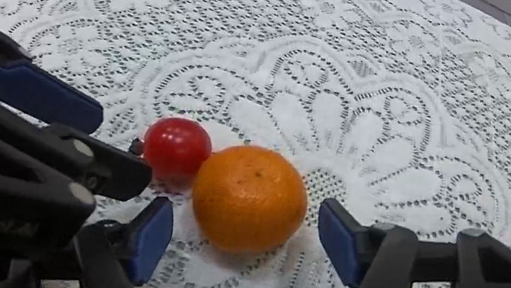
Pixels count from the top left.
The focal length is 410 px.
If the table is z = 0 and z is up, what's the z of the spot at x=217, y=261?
It's 0.0in up.
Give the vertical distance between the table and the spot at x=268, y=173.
It's 1.4in up.
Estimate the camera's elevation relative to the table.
The camera is at 6.7in.
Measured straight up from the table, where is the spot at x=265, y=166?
Its height is 1.4in.
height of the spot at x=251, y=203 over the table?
It's 1.3in up.
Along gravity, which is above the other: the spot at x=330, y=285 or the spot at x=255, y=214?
The spot at x=255, y=214 is higher.
